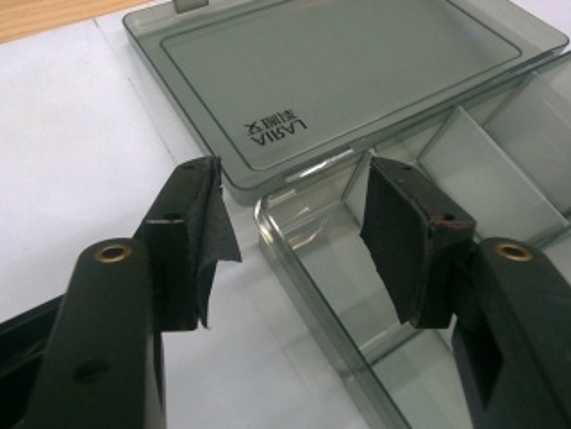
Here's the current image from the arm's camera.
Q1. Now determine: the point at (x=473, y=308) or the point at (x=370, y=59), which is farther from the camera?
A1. the point at (x=370, y=59)

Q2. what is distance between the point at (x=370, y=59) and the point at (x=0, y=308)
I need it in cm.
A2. Roughly 22.1 cm.

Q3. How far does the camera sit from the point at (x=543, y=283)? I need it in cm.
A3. The depth is 6.9 cm.

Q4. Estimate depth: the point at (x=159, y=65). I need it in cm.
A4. 20.7 cm from the camera.

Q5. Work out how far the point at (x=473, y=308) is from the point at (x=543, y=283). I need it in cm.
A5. 1.4 cm

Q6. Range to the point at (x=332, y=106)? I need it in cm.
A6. Approximately 21.0 cm.

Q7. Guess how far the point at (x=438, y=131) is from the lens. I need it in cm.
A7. Maybe 17.9 cm.

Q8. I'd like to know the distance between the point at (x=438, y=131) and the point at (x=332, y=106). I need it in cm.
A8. About 5.8 cm, straight-line.

